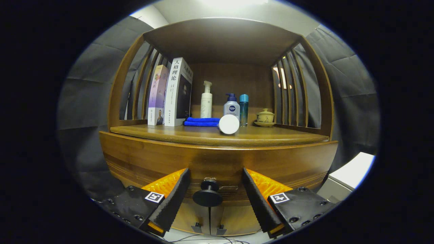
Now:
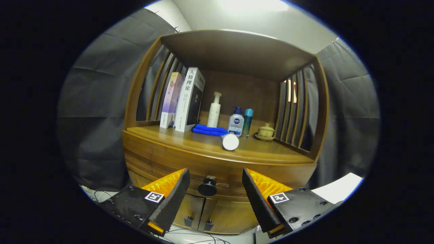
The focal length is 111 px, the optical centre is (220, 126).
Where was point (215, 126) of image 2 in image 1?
[209, 117]
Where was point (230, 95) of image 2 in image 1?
[221, 84]
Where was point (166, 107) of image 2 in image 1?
[153, 102]
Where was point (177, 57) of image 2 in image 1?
[161, 53]
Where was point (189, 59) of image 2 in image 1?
[174, 52]
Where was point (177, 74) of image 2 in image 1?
[161, 66]
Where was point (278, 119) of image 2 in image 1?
[275, 103]
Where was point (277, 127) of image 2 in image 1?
[277, 111]
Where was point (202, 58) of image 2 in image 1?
[186, 49]
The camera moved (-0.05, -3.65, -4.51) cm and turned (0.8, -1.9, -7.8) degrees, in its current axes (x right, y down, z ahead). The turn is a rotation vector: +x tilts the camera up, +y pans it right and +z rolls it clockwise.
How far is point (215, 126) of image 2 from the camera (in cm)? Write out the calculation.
In image 1: (209, 117)
Lens distortion: small
Corrected for the turn = (209, 117) rotated by (-0.8, 1.9, 7.8) degrees = (214, 117)
Disparity in y = 117 - 126 = -9 px, too small to triangulate
Depth by eye ≈ 46.6 cm
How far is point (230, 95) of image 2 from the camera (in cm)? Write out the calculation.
In image 1: (221, 84)
Lens distortion: too large to triangulate
Depth by eye ≈ 55.6 cm
